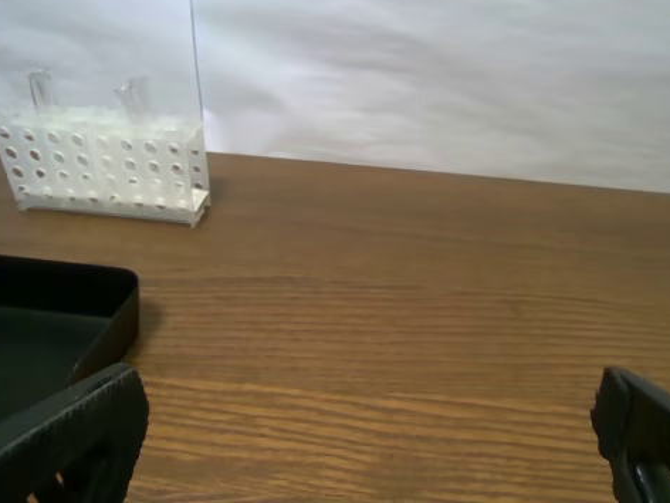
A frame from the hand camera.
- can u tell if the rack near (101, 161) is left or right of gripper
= left
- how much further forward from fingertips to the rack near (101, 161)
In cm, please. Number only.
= 34.2
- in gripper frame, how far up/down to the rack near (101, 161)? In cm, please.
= down by 5.6
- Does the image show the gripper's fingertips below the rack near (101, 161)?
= yes
